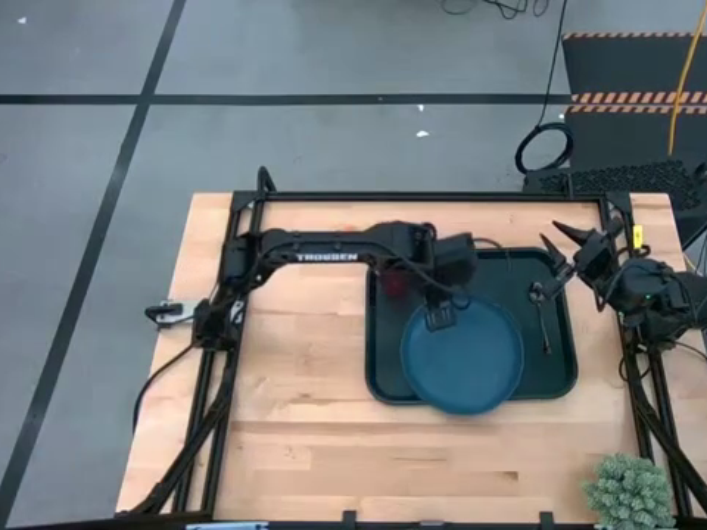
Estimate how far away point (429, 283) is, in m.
0.82
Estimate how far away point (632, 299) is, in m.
0.71
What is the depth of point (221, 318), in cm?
88.0
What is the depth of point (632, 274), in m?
0.69
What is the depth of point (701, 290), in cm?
74.5
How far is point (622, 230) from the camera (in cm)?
78.4
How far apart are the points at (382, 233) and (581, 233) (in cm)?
34.6
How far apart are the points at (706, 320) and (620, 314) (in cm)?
21.7
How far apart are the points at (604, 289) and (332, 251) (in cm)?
44.2
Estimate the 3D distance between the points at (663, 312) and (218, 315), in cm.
76.5
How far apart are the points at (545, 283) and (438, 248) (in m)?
0.20
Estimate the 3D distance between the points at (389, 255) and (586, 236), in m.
0.34
